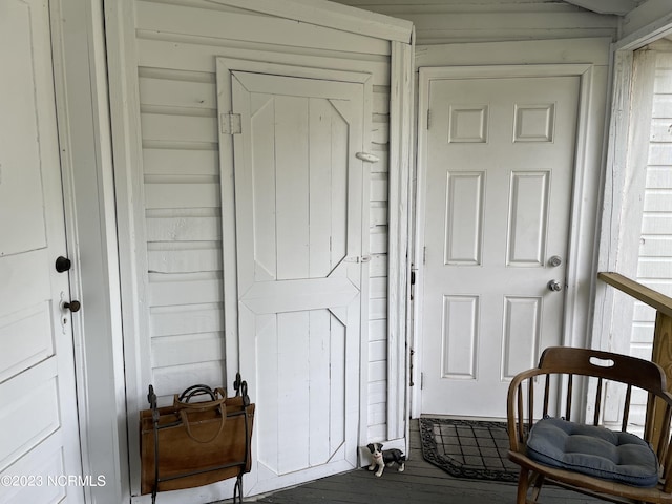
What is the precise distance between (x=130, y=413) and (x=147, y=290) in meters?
0.50

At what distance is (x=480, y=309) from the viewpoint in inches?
108

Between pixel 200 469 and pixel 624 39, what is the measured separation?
2817 millimetres

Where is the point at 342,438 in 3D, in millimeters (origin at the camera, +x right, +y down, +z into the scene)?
(34, 925, 2303)

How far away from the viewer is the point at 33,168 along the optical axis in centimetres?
153

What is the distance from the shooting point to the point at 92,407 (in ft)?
5.92

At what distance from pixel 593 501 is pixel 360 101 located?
83.7 inches

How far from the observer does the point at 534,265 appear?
2670mm

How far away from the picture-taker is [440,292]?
2.76 meters

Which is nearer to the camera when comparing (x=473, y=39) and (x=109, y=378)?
(x=109, y=378)

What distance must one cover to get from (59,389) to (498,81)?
2.53 metres

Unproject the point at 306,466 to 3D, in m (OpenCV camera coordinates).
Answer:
(-0.14, 1.03, 2.23)

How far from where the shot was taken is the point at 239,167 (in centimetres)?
194

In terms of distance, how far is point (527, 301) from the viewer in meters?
2.71

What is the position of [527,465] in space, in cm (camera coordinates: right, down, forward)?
(62, 69, 150)

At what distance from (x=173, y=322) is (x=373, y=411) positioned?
110 cm

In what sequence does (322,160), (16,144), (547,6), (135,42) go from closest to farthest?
(16,144), (135,42), (322,160), (547,6)

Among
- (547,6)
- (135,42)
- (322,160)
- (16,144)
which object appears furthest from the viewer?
(547,6)

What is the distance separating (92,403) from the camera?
5.92 feet

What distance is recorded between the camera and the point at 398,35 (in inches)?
85.4

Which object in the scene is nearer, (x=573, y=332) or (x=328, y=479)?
(x=328, y=479)

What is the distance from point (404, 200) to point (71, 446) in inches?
68.7

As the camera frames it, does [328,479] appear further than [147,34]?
Yes
